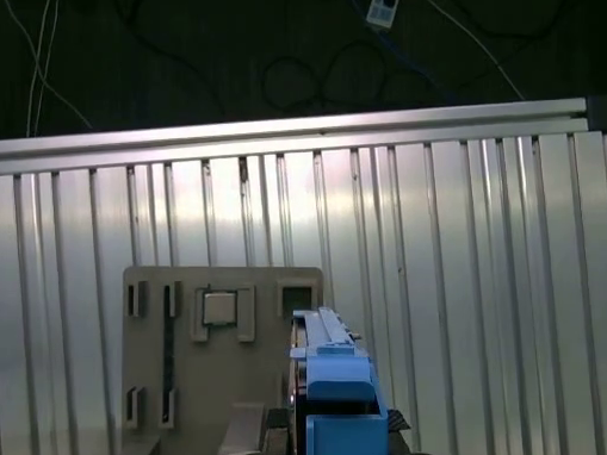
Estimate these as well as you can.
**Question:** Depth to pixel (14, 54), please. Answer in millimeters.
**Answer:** 1358

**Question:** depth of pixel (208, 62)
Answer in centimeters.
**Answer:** 136.3

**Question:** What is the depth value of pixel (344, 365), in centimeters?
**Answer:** 12.4

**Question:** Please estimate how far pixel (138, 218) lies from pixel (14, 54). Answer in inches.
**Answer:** 46.5

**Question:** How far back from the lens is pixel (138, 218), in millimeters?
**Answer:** 502

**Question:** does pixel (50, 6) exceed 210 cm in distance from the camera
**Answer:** No

